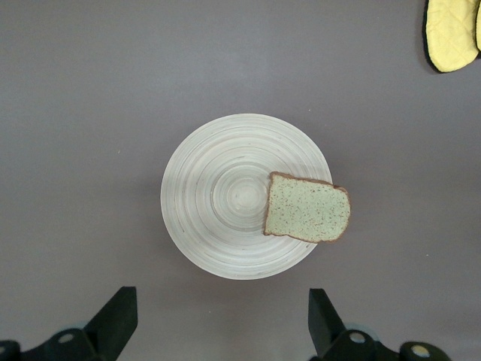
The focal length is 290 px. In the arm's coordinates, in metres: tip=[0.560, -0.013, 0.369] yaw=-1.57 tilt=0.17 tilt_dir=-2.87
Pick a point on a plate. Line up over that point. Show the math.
Plate: pixel (218, 171)
Spot straight below the gripper: (227, 168)
Error right in the image ~ -0.016 m
Error up in the image ~ -0.004 m
Image right, in the arm's axes = (cos(yaw), sin(yaw)) = (cos(-1.57), sin(-1.57)) = (0.001, -1.000)
Image up, in the arm's axes = (-sin(yaw), cos(yaw)) = (1.000, 0.001)
Move = error right * image right + error up * image up = -0.016 * (0.001, -1.000) + (-0.004) * (1.000, 0.001) = (-0.004, 0.016) m
Goal = tip + move = (0.560, -0.013) + (-0.004, 0.016) = (0.556, 0.003) m
Distance to move = sqrt((-0.004)**2 + 0.016**2) = 0.016 m
Already lined up (within 0.02 m)? 0.016 < 0.02, so yes
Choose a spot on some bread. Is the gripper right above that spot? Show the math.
Bread: pixel (308, 210)
Spot straight below the gripper: (227, 168)
Error right in the image ~ 0.137 m
Error up in the image ~ -0.070 m
Image right, in the arm's axes = (cos(yaw), sin(yaw)) = (cos(-1.57), sin(-1.57)) = (0.001, -1.000)
Image up, in the arm's axes = (-sin(yaw), cos(yaw)) = (1.000, 0.001)
Move = error right * image right + error up * image up = 0.137 * (0.001, -1.000) + (-0.070) * (1.000, 0.001) = (-0.070, -0.137) m
Goal = tip + move = (0.560, -0.013) + (-0.070, -0.137) = (0.490, -0.150) m
Distance to move = sqrt((-0.070)**2 + (-0.137)**2) = 0.154 m
Lined up (within 0.02 m)? 0.154 >= 0.02, so no
